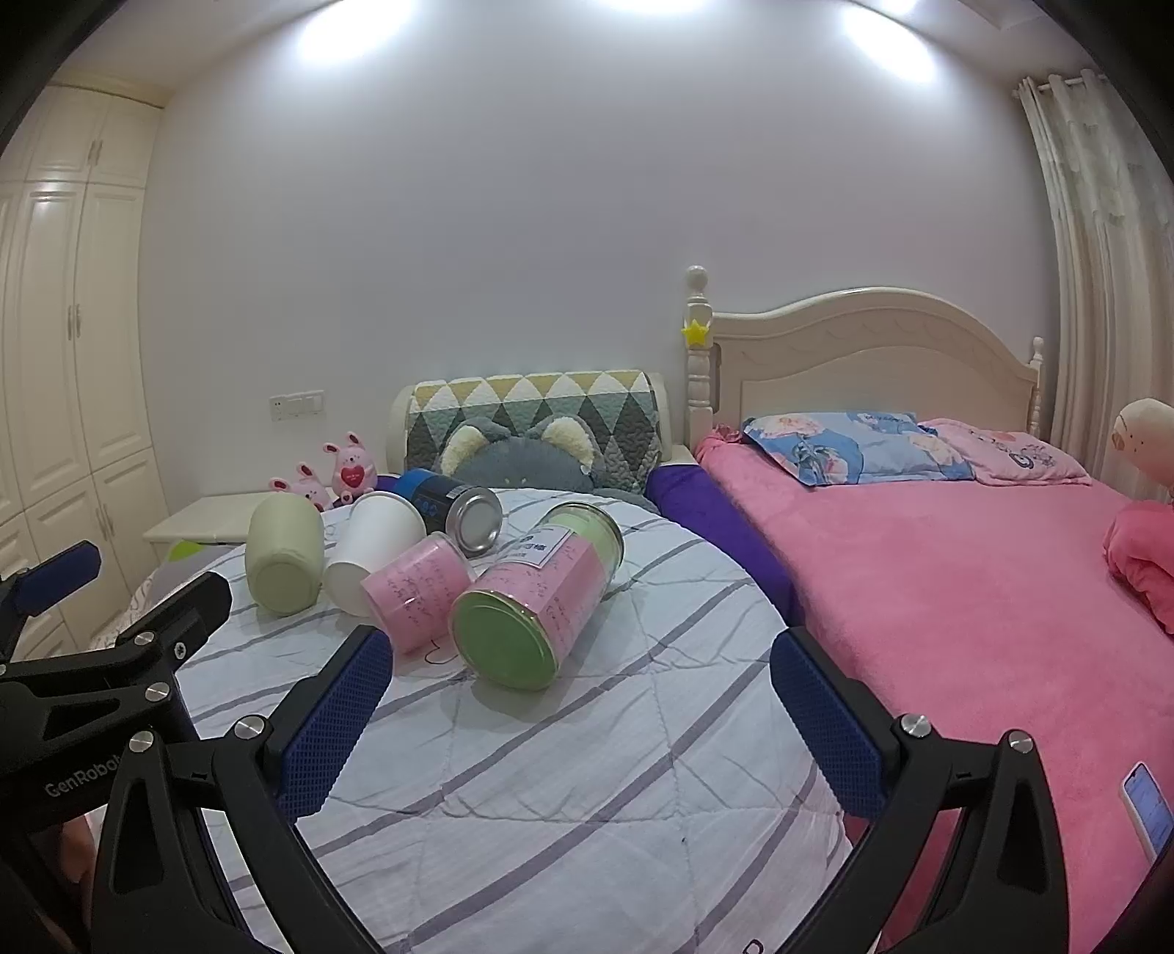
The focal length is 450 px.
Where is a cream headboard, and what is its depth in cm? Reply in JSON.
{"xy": [882, 349], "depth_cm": 116.7}
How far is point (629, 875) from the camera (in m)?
0.127
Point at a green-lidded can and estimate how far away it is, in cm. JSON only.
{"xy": [515, 624], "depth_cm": 21.5}
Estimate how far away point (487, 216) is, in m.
1.094
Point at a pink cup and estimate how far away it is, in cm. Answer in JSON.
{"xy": [413, 591], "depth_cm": 26.0}
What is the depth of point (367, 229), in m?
1.092
